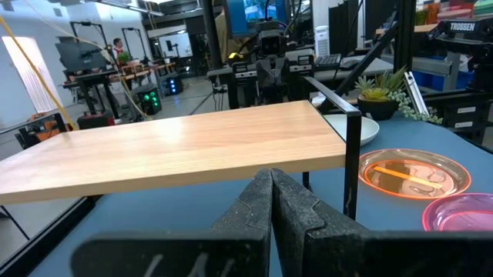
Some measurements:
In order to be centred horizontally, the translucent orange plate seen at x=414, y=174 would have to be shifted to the left.
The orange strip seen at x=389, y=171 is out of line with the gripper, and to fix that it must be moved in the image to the left.
